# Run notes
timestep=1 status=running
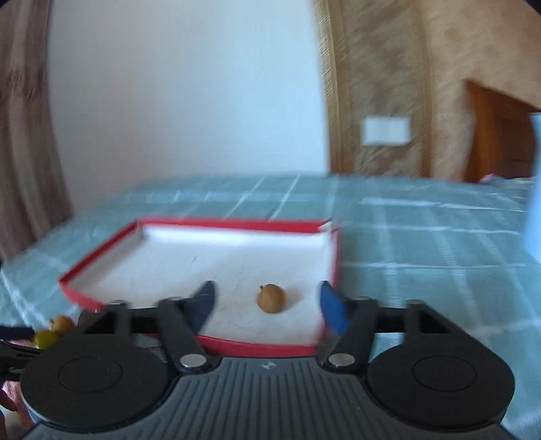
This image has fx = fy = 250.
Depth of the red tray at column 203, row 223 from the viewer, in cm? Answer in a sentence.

That's 36.5 centimetres.

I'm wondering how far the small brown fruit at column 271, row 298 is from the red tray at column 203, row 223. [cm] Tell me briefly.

~18.6 centimetres

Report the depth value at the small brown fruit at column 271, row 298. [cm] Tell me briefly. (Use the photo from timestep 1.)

Roughly 22.2 centimetres.

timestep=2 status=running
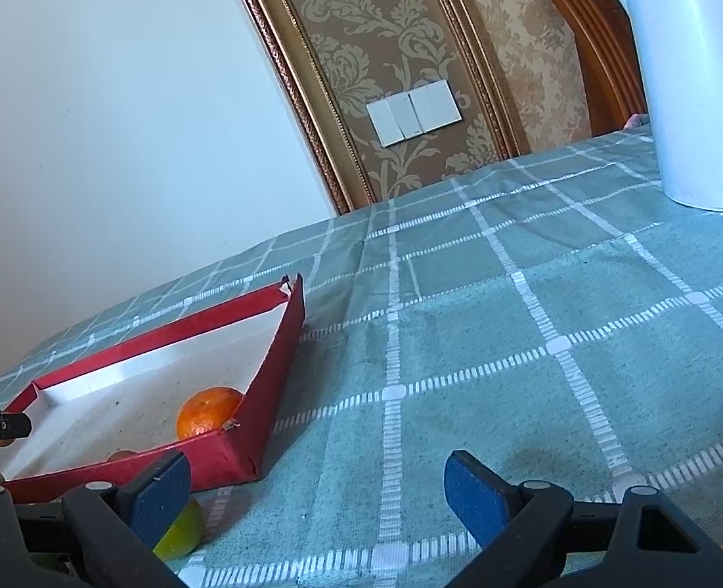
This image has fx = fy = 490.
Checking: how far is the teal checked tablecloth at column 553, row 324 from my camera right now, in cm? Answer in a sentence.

The depth is 25.9 centimetres.

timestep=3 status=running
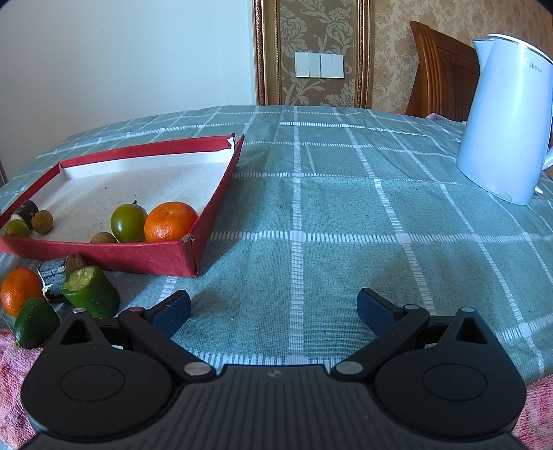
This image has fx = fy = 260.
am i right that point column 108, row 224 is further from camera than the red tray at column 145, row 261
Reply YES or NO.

YES.

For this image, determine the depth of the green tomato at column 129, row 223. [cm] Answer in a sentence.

Its depth is about 18.5 centimetres.

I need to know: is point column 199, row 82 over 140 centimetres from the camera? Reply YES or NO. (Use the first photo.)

NO.

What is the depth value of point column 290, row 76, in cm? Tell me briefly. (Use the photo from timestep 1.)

77.5 centimetres or so.

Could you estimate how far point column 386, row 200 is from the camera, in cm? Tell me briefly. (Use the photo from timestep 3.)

Depth: 24.5 centimetres.

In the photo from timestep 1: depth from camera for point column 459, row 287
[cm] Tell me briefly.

Around 21.5 centimetres.

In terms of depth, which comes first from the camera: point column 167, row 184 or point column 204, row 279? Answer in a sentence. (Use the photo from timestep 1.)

Point column 204, row 279 is in front.

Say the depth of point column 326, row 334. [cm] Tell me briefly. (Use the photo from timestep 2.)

35.8 centimetres, roughly.

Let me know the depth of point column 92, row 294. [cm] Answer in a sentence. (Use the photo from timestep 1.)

I'd say 26.1 centimetres.

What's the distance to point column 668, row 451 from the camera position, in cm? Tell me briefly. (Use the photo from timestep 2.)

15.1 centimetres, roughly.

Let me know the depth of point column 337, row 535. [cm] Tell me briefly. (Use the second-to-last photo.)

Roughly 17.7 centimetres.

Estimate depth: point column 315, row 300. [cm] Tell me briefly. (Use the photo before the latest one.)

Depth: 43.1 centimetres.

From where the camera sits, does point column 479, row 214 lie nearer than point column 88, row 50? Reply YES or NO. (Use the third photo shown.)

YES.

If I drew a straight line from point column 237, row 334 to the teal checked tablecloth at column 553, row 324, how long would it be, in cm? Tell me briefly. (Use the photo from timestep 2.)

~25.4 centimetres

